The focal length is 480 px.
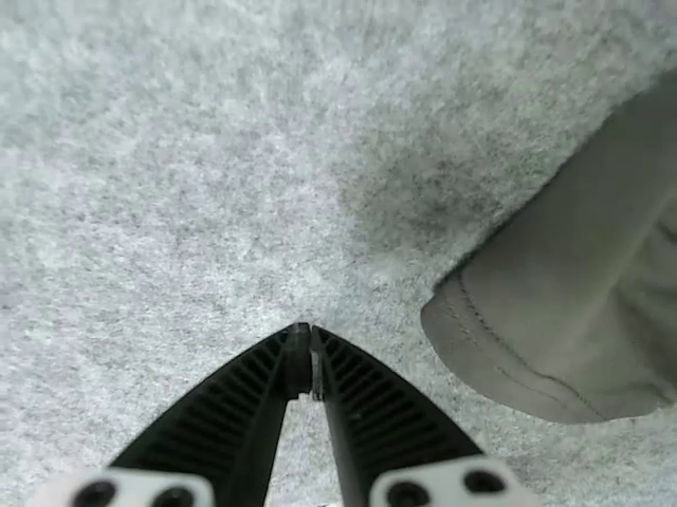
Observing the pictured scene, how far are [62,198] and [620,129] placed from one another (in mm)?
154

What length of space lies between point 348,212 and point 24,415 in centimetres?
15.5

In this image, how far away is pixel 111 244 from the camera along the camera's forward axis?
14.6 centimetres

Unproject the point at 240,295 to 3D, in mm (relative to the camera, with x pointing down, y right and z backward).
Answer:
(15, -28, -158)

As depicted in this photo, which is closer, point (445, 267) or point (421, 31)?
point (421, 31)

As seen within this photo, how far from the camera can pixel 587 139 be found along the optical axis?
130 millimetres

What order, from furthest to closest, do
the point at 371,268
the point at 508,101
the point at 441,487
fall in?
the point at 371,268 → the point at 508,101 → the point at 441,487

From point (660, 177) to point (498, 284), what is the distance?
0.05 meters

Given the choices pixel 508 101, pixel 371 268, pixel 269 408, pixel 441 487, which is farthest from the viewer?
pixel 371 268

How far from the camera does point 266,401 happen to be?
0.10m

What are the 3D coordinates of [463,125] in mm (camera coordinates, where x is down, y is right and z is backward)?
(-33, 36, -127)

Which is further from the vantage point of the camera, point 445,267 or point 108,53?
point 445,267

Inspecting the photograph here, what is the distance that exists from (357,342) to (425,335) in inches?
0.95

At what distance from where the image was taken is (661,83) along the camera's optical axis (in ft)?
0.40

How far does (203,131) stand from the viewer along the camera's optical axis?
128mm

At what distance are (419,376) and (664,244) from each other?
0.294 feet

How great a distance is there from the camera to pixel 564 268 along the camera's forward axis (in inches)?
5.68

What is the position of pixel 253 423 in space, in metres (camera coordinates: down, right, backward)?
(0.033, -0.014, -0.092)

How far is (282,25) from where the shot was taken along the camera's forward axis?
0.11 m

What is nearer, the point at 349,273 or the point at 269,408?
the point at 269,408

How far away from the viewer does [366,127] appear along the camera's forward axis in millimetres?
127

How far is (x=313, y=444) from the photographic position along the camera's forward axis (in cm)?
19.1
